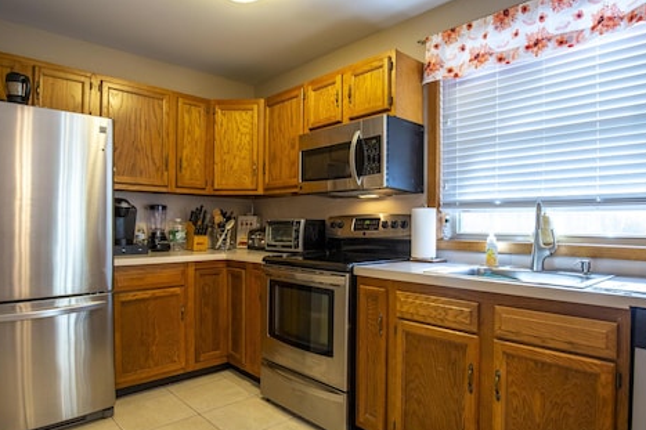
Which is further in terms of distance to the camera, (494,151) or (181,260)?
(181,260)

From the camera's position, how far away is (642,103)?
5.97 ft

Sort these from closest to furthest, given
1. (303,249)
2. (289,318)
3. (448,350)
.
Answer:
1. (448,350)
2. (289,318)
3. (303,249)

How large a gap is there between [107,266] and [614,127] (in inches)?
108

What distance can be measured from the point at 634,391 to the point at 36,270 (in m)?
2.62

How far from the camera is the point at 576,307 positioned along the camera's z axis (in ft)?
4.61

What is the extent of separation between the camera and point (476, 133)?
2.39m

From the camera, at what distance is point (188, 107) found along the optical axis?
3228 millimetres

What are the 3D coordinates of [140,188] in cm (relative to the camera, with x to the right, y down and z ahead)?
(-138, -20, 296)

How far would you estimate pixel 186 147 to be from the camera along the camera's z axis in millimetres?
3198

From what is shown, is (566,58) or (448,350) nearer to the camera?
(448,350)

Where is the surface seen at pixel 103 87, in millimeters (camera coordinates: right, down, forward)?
(-1567, -902, 2797)

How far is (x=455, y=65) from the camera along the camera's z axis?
2385 millimetres

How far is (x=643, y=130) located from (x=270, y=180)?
2.37 m

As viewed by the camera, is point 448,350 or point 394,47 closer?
point 448,350

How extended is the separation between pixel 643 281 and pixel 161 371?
2767mm

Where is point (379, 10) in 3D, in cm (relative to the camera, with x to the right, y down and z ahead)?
(36, -130, 257)

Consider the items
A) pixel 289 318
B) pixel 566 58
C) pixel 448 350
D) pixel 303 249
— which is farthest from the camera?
pixel 303 249

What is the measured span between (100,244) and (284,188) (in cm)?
139

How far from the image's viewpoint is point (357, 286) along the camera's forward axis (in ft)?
6.91

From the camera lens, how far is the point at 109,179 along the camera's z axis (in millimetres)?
2299

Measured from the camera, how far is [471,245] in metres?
2.30

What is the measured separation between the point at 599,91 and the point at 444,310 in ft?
4.23
